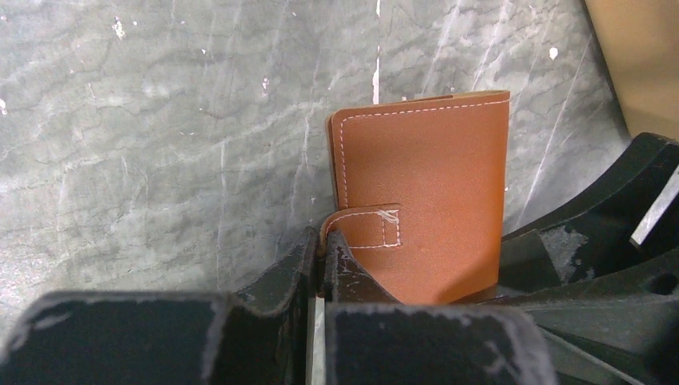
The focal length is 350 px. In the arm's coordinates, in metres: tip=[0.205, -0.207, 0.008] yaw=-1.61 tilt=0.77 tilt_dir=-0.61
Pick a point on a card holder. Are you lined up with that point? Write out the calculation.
Card holder: at (424, 184)
Where the gripper would land if lowered straight down: (318, 230)
Error right in the picture ≈ 0.035 m
Error up in the picture ≈ 0.023 m
Picture right, in the arm's axes = (cos(yaw), sin(yaw)) = (cos(-1.61), sin(-1.61)) = (-0.039, -0.999)
Picture up, in the arm's axes = (-sin(yaw), cos(yaw)) = (0.999, -0.039)
Move = error right × picture right + error up × picture up = 0.035 × (-0.039, -0.999) + 0.023 × (0.999, -0.039) = (0.022, -0.036) m
New position = tip + move = (0.205, -0.207) + (0.022, -0.036) = (0.227, -0.243) m
Distance to move = √(0.022² + (-0.036)²) = 0.042 m
Lined up (within 0.02 m)? 0.042 ≥ 0.02, so no
